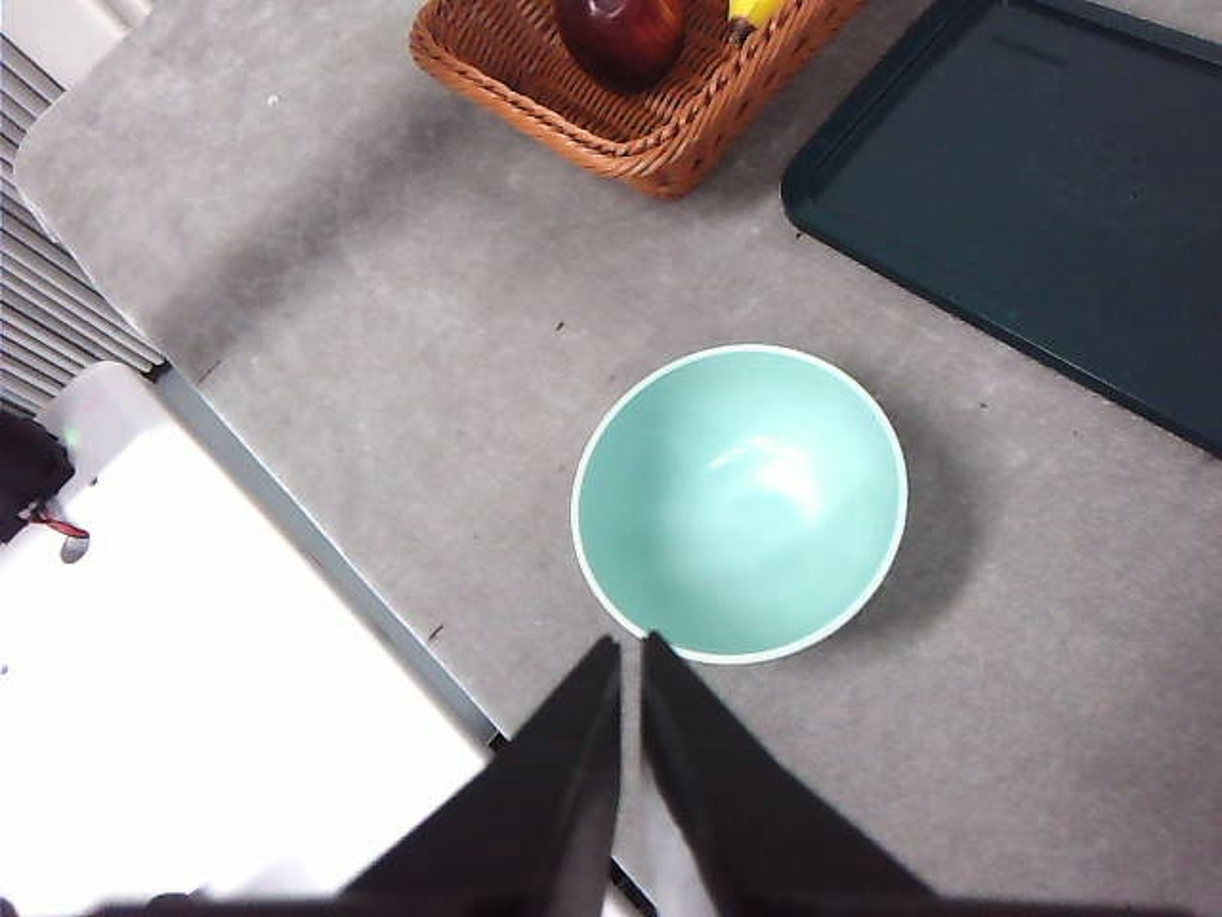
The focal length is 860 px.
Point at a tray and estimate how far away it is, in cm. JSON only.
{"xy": [1041, 182], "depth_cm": 37.3}
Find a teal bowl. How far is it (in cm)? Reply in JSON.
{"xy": [743, 501], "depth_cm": 35.9}
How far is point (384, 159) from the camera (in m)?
0.515
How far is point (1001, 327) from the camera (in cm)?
34.8
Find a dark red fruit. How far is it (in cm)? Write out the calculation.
Position in the image: (621, 31)
Opposite edges: (566, 46), (680, 46)
Apparent span = 680 - 566 = 114 px
True span ~ 5.8 cm
Depth = focal length * true span / apparent span = 860 * 5.8 / 114 = 43.8 cm
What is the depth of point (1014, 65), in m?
0.400
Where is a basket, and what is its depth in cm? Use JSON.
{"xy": [575, 98], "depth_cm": 47.5}
